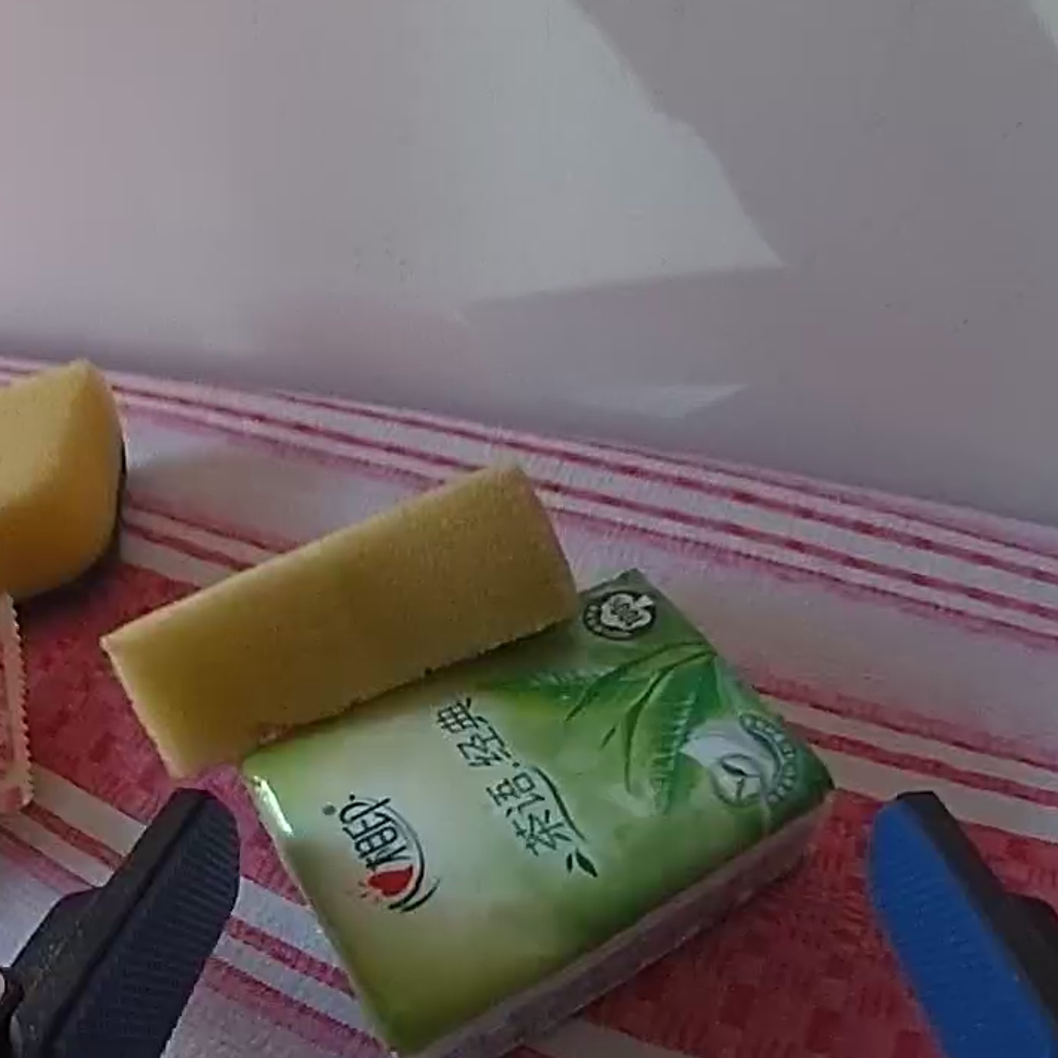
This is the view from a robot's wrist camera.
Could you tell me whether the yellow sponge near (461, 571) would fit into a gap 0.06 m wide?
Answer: yes
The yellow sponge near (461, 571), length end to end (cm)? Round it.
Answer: 7 cm end to end.
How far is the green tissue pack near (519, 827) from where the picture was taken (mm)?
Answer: Its depth is about 120 mm.
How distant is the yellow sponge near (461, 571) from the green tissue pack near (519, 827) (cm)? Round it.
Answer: Estimated: 4 cm.
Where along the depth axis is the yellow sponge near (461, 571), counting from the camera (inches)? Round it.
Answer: It's about 5 in away.
